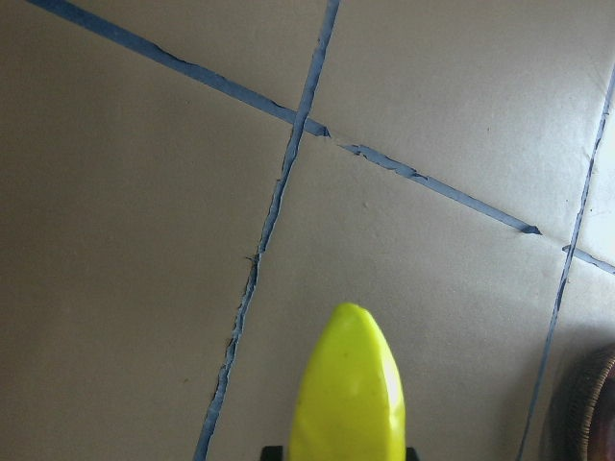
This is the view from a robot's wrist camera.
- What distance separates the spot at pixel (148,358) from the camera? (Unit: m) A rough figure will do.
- 0.30 m
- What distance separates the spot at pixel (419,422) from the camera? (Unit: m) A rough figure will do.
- 0.44 m
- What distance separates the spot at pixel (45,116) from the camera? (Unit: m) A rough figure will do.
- 0.26 m
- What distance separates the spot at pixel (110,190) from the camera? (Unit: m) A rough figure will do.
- 0.28 m
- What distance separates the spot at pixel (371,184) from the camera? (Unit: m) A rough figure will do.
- 0.38 m
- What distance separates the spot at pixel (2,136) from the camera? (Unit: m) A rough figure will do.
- 0.25 m
